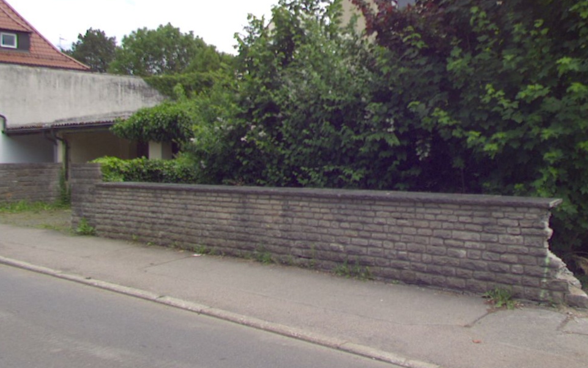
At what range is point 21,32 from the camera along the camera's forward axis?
121 ft

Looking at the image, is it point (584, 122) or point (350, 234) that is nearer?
point (584, 122)

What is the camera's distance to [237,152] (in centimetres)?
1028

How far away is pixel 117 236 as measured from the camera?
10.8 metres

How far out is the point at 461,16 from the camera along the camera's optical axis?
726 cm

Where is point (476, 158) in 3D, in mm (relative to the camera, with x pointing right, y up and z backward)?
(2293, 307, -7525)

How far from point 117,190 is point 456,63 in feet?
20.1

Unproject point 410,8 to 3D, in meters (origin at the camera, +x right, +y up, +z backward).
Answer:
(1.44, 2.10, -7.35)

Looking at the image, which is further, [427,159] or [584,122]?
[427,159]

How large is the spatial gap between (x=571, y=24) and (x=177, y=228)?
626cm

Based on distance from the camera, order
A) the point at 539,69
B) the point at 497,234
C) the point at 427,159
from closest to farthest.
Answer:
the point at 497,234
the point at 539,69
the point at 427,159

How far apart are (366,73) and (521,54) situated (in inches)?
86.2

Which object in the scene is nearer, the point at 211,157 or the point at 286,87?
the point at 286,87

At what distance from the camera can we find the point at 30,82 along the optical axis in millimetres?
21816

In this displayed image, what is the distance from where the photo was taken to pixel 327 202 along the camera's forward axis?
7.48m

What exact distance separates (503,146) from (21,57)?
1402 inches

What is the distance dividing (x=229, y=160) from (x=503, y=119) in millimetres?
5170

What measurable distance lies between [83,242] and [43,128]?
30.1ft

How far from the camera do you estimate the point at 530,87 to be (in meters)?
6.43

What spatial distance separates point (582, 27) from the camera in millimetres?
6923

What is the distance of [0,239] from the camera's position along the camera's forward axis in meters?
11.5

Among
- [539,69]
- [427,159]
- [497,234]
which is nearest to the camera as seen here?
[497,234]

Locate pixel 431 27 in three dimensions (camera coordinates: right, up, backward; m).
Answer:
(1.84, 2.03, -7.96)
